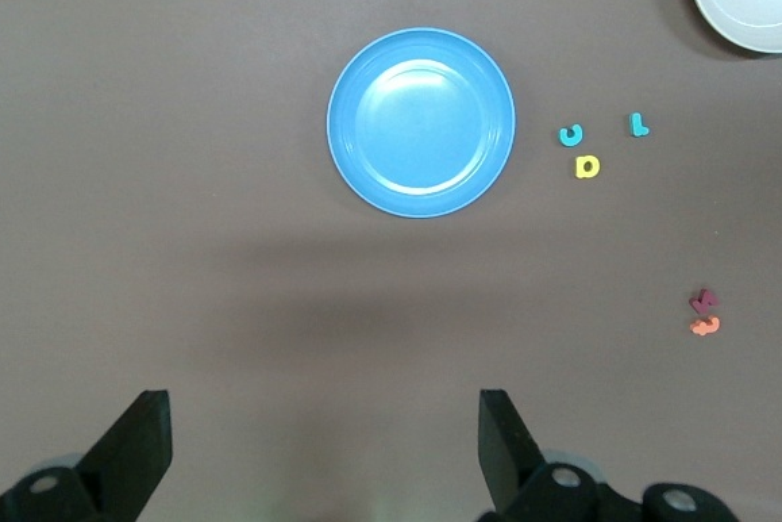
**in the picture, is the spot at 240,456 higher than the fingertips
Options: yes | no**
no

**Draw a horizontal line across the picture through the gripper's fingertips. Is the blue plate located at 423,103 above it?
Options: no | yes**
yes

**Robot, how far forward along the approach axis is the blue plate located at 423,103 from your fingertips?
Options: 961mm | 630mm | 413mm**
413mm

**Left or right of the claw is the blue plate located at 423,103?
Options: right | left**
right

